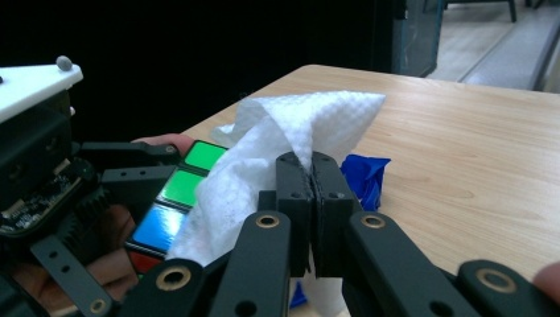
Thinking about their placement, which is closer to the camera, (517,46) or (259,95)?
(259,95)

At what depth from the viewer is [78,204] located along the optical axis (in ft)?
0.471

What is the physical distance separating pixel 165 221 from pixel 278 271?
0.308ft

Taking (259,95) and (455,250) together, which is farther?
(259,95)

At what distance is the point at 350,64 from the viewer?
1.358 metres

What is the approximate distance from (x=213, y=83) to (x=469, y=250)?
3.427ft

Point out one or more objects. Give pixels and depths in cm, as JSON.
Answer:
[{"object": "wipe", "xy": [278, 141], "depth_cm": 10.8}]

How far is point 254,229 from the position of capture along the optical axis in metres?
0.067

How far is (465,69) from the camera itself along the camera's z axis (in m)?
1.862

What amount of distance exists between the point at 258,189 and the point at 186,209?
0.173ft

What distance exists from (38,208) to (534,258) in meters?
0.316

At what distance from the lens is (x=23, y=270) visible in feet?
0.431

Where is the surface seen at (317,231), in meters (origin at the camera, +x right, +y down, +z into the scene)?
(0.011, 0.020, 0.079)

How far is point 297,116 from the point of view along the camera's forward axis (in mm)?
105

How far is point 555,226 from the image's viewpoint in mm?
229

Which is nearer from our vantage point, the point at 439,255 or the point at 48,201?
the point at 48,201

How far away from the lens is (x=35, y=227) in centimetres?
12.4

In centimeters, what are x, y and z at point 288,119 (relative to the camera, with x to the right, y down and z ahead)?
(0.4, -1.5, 10.5)
